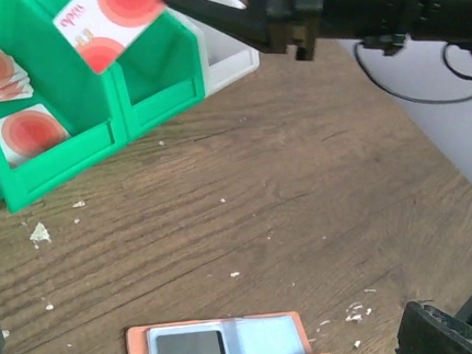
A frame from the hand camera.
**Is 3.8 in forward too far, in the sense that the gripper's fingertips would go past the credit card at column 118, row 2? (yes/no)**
no

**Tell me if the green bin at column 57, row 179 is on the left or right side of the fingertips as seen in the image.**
left

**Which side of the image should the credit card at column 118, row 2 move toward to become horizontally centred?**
right

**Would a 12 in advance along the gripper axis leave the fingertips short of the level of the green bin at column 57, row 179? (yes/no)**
no

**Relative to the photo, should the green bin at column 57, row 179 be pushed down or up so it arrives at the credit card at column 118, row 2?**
up

